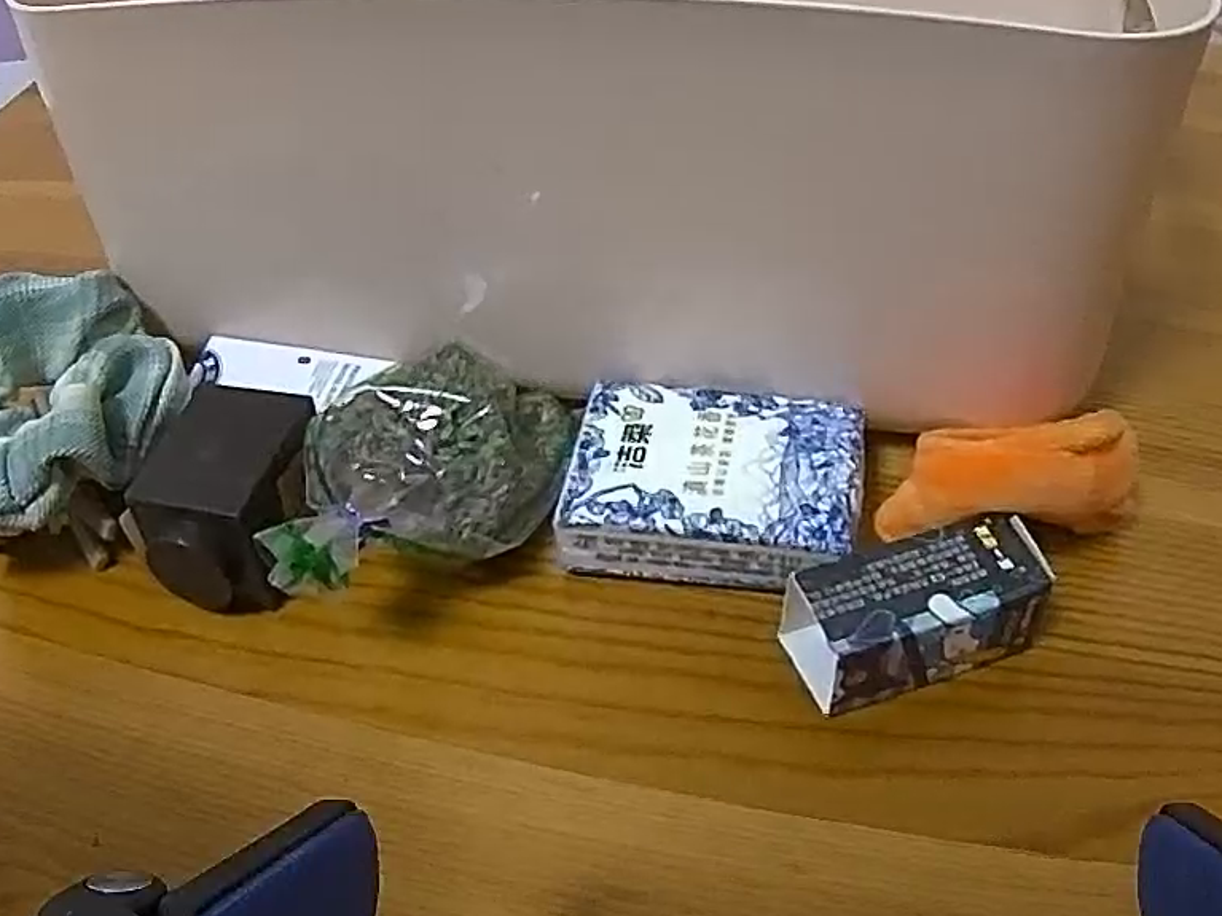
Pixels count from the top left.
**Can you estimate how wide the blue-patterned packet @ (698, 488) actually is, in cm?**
6.3cm

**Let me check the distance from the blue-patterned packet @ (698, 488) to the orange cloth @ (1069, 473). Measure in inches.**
3.2in

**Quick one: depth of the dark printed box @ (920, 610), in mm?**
231mm

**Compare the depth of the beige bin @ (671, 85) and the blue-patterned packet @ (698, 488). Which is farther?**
The blue-patterned packet

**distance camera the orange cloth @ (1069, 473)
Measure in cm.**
25.3cm

